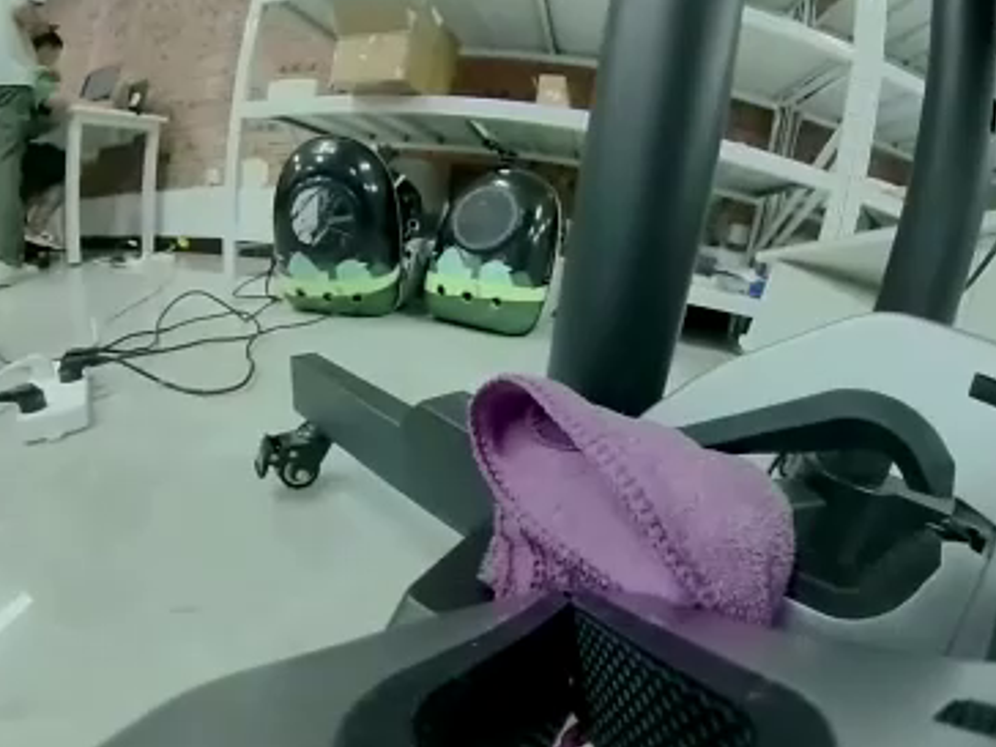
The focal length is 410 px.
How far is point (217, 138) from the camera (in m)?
1.646
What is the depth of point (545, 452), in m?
0.102
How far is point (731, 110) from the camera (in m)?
1.509
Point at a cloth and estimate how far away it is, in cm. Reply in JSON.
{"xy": [636, 507], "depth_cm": 8.4}
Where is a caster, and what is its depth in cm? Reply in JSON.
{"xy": [299, 458], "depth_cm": 32.5}
